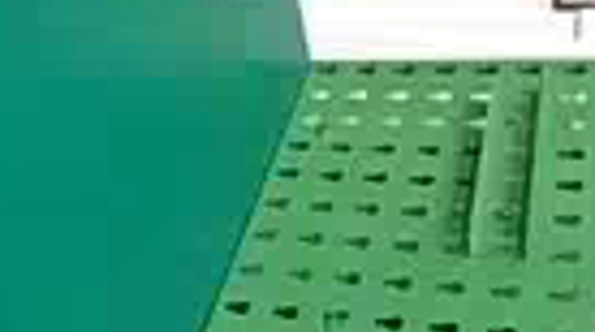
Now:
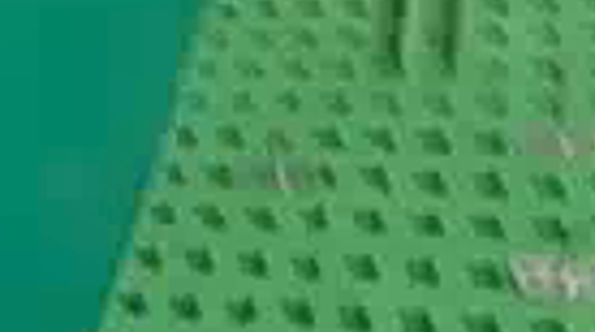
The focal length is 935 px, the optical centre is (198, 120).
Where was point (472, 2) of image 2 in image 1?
[544, 180]
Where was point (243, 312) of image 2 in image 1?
out of view
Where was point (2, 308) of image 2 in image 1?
out of view
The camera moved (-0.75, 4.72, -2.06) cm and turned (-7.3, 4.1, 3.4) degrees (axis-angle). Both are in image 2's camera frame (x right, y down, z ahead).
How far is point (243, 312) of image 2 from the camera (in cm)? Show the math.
In image 1: out of view, so can't triangulate
Depth by eye ≈ 80.1 cm
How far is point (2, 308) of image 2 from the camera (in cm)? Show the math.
In image 1: out of view, so can't triangulate
Depth by eye ≈ 67.1 cm
